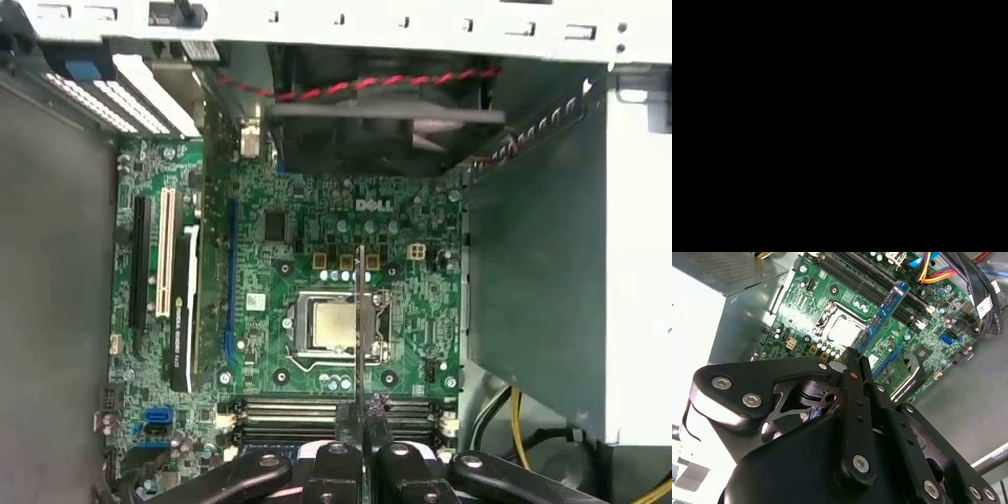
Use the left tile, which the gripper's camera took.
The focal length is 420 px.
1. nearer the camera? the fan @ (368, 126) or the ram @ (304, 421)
The fan
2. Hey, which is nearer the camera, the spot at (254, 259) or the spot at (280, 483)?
The spot at (280, 483)
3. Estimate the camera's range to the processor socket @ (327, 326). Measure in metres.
About 0.287 metres
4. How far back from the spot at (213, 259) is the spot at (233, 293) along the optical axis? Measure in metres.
About 0.049 metres
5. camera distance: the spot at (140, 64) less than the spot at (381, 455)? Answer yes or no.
No
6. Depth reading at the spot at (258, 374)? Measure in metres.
About 0.290 metres
